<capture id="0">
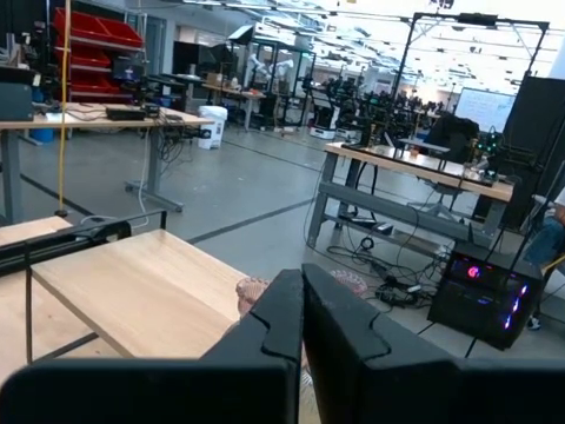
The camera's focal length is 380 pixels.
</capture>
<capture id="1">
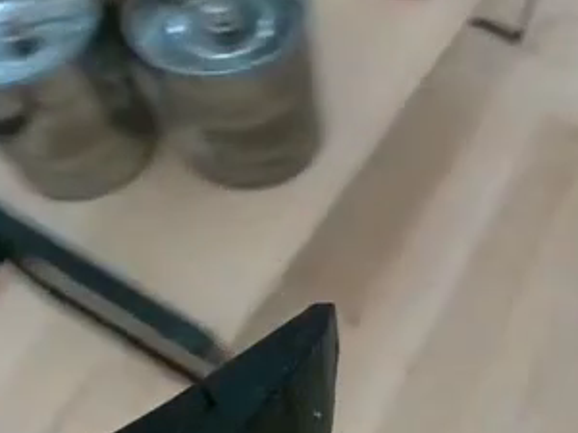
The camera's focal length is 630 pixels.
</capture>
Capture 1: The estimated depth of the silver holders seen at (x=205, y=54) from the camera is 0.27 m.
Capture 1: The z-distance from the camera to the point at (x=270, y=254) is 0.31 m.
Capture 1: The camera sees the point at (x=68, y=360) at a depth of 0.46 m.
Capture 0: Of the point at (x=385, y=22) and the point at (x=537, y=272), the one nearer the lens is the point at (x=537, y=272).
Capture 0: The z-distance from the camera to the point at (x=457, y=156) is 2.88 m.
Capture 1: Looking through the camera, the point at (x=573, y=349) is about 0.41 m away.
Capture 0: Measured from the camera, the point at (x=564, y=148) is 3.51 m away.
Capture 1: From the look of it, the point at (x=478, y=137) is 0.51 m from the camera.
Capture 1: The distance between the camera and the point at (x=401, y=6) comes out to 0.39 m.
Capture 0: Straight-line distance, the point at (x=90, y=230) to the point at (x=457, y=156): 2.74 m.
